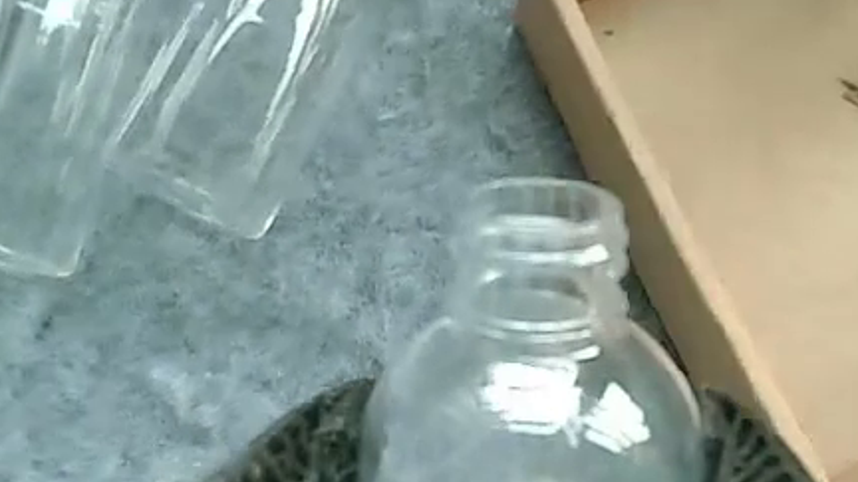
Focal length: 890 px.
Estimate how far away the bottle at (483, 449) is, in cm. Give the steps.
True size ≈ 4.4 cm
Endpoints: (362, 449), (700, 449)
Size in the image = 700 − 362 = 338 px
Depth = focal length × true size / size in the image = 890 × 4.4 / 338 = 11.6 cm
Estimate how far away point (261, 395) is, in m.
0.23
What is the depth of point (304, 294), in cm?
23.4
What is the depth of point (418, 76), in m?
0.25
